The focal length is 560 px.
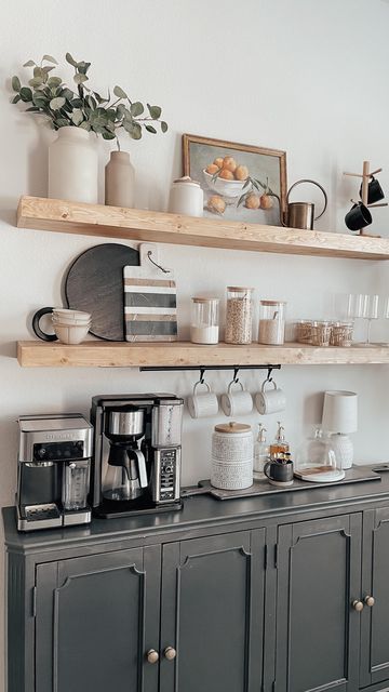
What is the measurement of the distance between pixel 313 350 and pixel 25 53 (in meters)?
1.47

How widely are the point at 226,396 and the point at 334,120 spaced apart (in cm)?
131

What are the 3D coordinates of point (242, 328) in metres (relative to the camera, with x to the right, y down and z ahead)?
(0.18, -0.07, 2.13)

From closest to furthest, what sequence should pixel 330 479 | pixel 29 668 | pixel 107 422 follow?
1. pixel 29 668
2. pixel 107 422
3. pixel 330 479

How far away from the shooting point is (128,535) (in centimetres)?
172

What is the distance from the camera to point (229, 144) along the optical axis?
2.23 meters

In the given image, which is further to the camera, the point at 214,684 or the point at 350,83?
the point at 350,83

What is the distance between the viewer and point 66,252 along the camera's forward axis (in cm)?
201

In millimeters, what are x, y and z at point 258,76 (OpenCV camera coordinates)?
(265, -1109, 2314)

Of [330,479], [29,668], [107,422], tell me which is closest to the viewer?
[29,668]

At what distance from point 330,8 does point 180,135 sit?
98 cm

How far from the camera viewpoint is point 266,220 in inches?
90.7

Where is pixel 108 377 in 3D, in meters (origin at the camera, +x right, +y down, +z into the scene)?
(-0.32, 0.12, 2.08)

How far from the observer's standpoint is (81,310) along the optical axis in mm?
2004

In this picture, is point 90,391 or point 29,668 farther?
point 90,391

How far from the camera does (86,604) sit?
1666 mm

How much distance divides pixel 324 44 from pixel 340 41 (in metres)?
0.09

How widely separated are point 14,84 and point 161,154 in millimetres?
567

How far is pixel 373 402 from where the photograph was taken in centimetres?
265

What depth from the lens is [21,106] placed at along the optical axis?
1899 millimetres

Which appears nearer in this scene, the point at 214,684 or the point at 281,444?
the point at 214,684

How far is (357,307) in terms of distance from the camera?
92.7 inches

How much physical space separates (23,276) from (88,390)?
1.53 feet
